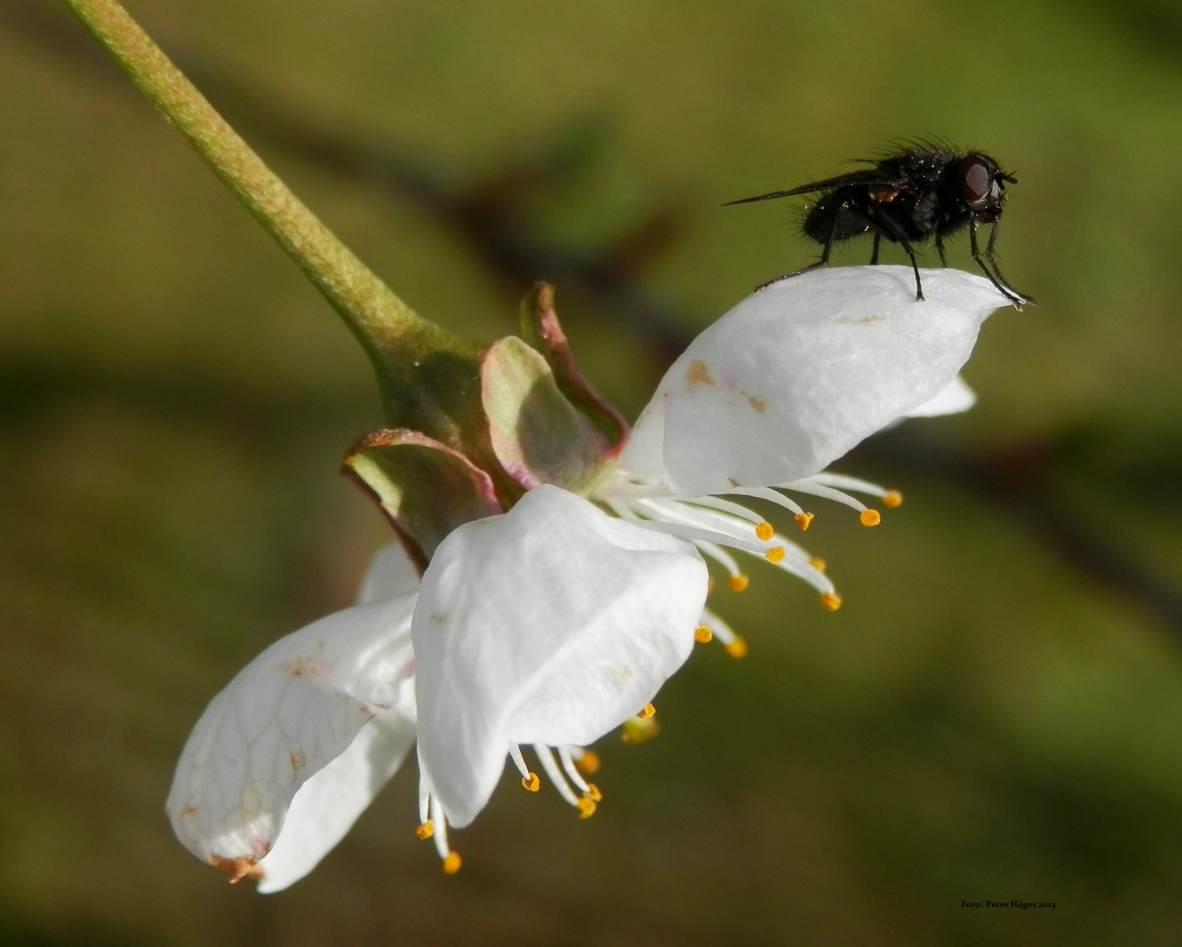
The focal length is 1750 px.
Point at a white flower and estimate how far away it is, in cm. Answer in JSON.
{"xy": [570, 579], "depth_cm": 4.1}
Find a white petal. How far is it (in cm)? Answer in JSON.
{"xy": [809, 372], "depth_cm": 4.2}
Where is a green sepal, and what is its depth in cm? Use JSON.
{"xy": [565, 366], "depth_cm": 4.9}
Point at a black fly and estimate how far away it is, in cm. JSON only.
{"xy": [909, 206], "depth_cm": 5.0}
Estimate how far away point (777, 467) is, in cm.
4.3
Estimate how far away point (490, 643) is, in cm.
4.0
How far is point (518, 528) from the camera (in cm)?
4.3
